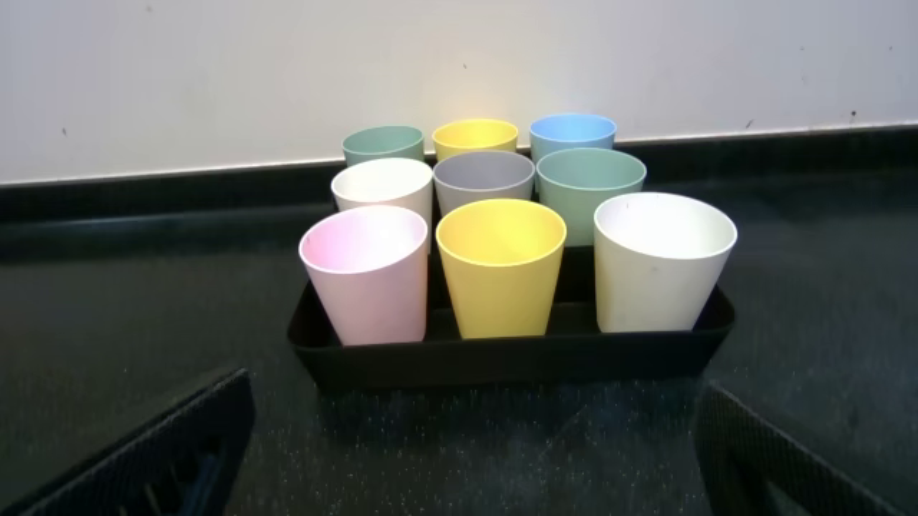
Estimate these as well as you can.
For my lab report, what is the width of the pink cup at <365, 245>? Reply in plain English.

Just about 65 mm.

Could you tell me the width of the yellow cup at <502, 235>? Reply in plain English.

Best guess: 61 mm.

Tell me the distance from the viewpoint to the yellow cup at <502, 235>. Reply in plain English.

The camera is 299 mm from the yellow cup at <502, 235>.

